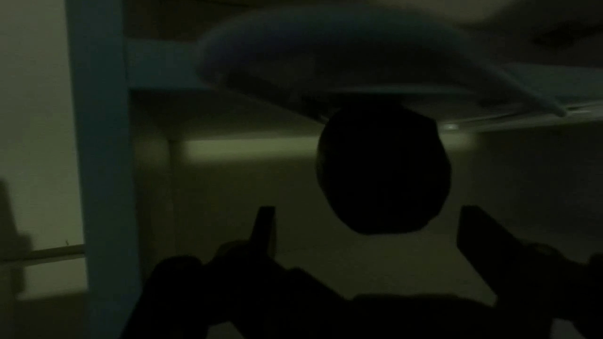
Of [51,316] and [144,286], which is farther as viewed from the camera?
[51,316]

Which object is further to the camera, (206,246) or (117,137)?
(206,246)

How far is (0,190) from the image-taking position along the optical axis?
412 millimetres

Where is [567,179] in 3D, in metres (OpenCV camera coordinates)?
(0.524, 0.017, 0.686)

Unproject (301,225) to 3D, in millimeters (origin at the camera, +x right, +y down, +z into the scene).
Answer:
(-3, 83, 521)

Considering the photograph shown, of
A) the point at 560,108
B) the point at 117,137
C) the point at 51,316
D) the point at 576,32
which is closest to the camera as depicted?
the point at 117,137

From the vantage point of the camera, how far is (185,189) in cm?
46.2

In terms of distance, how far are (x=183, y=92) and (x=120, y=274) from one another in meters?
0.055

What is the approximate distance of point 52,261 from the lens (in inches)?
16.39

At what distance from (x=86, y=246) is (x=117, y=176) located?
0.021m

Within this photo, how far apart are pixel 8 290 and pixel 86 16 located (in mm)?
456

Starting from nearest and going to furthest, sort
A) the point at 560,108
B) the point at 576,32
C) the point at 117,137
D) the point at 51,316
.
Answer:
1. the point at 117,137
2. the point at 560,108
3. the point at 51,316
4. the point at 576,32

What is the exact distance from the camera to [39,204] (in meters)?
0.425

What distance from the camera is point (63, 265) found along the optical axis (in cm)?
42.0

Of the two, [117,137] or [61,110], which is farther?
[61,110]

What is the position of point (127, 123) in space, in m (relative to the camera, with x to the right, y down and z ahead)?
(-0.049, -0.013, 0.096)

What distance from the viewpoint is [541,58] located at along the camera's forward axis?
0.643 m

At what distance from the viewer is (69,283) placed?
422 millimetres

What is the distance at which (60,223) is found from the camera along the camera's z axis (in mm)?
432

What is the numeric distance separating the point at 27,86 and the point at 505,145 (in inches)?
29.61

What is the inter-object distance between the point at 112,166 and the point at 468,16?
0.559m

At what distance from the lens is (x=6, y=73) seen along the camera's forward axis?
40.6cm

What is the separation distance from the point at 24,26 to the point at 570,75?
20.77 inches
